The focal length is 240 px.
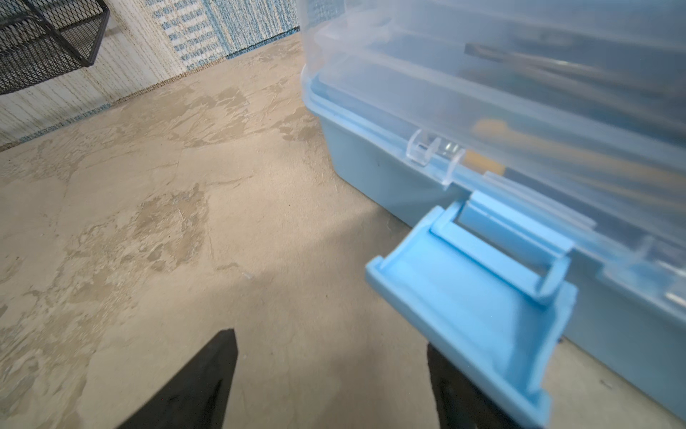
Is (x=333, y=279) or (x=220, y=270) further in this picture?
(x=220, y=270)

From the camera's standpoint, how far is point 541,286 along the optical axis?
0.073 m

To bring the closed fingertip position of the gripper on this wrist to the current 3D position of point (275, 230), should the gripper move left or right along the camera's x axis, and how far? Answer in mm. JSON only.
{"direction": "left", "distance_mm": 42}

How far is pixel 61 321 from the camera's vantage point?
0.184 metres

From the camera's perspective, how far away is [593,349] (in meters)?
0.109

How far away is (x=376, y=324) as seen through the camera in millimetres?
139

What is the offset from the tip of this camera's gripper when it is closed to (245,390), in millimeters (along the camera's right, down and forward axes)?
(-47, 45, 41)

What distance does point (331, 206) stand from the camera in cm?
18.7

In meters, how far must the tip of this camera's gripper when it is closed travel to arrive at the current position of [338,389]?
0.052

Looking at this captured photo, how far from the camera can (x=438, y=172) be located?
0.098 m

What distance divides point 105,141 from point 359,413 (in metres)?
0.403

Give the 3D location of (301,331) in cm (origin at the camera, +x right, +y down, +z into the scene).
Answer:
(-1.7, 7.0, 14.5)

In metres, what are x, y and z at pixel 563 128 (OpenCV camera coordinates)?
(0.068, -0.021, 0.069)

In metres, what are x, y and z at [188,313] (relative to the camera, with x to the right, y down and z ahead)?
(-0.098, 0.069, 0.167)

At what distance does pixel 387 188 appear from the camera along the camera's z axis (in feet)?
0.496

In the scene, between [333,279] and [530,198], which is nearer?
[530,198]

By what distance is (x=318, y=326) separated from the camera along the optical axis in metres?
0.145

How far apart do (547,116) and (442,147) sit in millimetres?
34

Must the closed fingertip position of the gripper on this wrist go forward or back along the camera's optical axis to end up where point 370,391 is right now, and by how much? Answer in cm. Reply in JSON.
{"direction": "forward", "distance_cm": 3.0}

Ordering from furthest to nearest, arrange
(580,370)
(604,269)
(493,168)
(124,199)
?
(124,199), (580,370), (493,168), (604,269)

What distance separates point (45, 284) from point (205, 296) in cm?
16.1

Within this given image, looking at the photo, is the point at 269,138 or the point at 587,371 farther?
the point at 269,138

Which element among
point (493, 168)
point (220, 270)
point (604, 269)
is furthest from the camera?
point (220, 270)

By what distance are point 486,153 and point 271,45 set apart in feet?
1.198

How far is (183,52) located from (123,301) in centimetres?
35.6

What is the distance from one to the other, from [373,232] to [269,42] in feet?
1.228

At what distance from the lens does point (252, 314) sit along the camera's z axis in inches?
6.18
